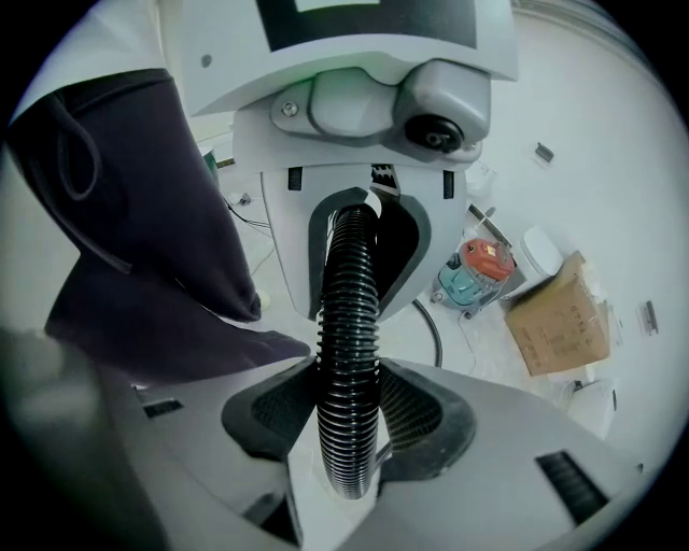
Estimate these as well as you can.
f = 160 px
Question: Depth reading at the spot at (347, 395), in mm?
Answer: 73 mm

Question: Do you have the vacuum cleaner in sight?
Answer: yes

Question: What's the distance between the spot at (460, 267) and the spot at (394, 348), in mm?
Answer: 569 mm

